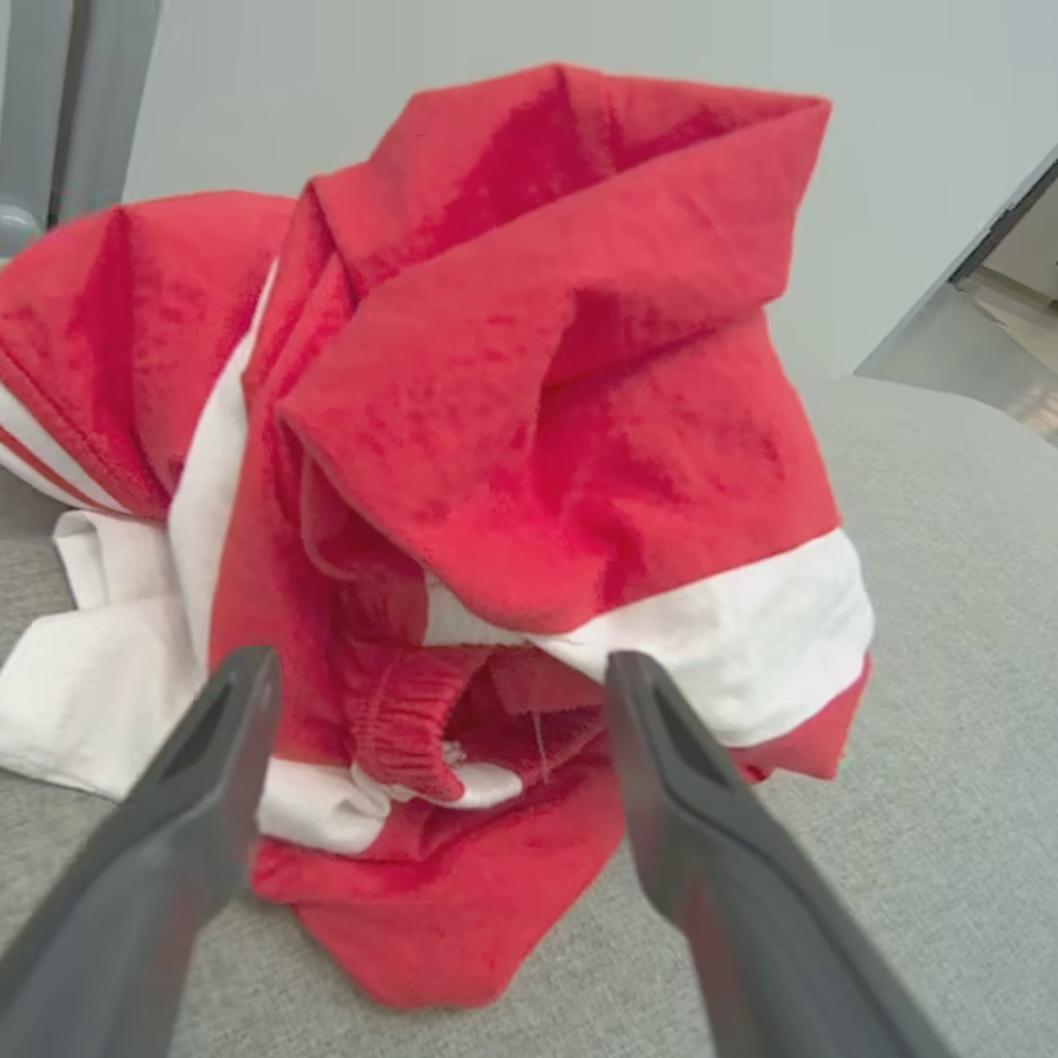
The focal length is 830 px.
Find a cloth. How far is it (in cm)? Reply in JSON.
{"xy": [404, 409], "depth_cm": 12.6}
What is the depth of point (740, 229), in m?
0.14
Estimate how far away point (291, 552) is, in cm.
15.3
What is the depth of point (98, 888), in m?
0.07
